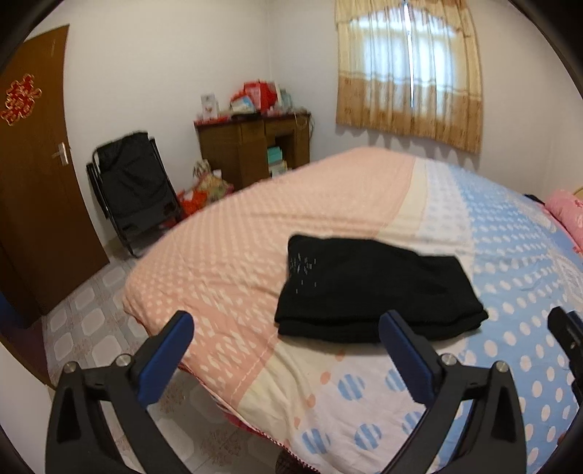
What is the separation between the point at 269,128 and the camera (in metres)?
1.820

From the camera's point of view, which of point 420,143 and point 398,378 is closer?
point 398,378

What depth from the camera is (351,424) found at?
0.495 ft

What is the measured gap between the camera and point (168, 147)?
161.7 cm

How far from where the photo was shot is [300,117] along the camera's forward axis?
2.075m

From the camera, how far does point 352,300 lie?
0.232 m

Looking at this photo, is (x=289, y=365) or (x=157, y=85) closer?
(x=289, y=365)

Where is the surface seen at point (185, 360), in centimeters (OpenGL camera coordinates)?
(-10.7, -11.9, -20.3)

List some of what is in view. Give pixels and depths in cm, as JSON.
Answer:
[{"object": "bed", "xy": [364, 193], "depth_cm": 57.8}, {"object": "black pants", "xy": [375, 288], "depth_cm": 23.6}]

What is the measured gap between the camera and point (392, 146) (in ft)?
6.319

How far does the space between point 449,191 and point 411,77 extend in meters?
1.688

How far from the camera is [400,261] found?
279mm

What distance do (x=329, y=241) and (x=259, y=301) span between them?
125mm

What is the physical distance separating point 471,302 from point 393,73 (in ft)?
7.535

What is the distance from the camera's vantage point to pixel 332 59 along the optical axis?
1718mm

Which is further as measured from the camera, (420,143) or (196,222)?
(420,143)

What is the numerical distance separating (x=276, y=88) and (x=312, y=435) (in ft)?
8.888

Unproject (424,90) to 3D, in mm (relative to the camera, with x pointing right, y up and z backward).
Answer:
(1302, 1476, -1380)
